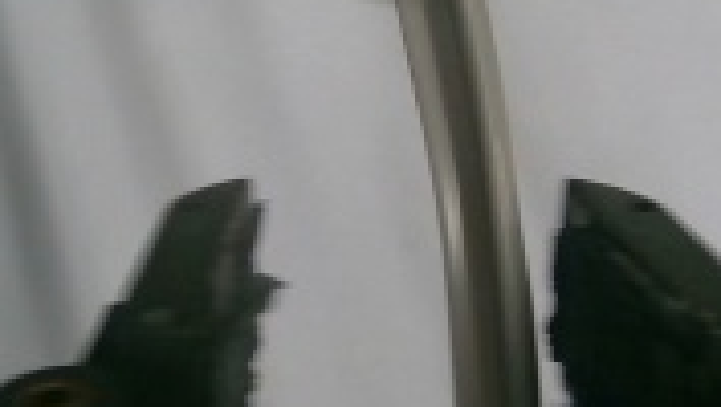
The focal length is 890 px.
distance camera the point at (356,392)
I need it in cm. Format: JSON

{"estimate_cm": 24.8}

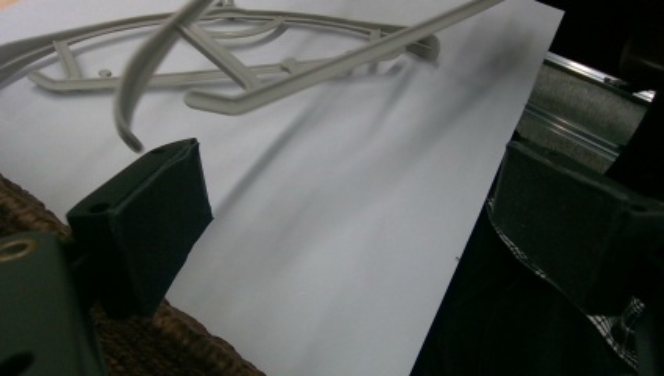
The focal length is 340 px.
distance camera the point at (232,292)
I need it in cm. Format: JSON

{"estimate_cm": 22.5}

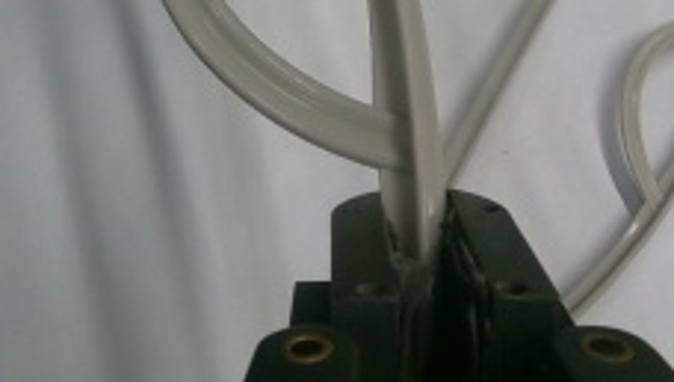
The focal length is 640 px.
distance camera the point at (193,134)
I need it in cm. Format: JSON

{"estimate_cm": 26.5}

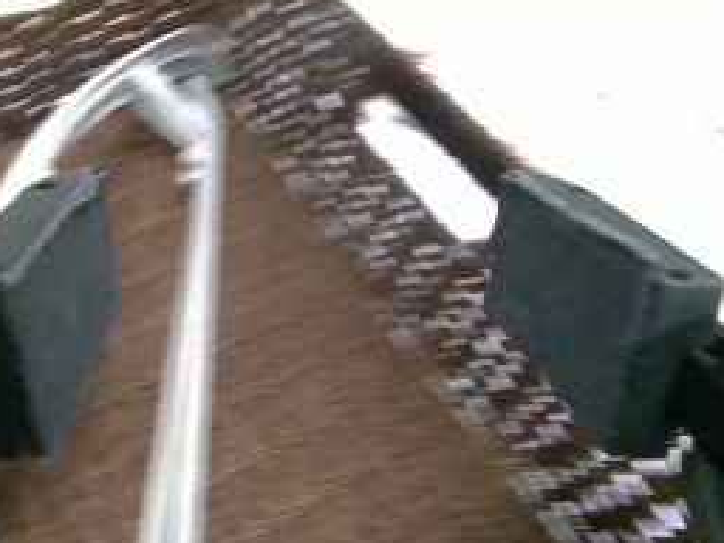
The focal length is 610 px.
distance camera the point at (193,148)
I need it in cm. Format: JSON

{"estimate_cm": 32.8}

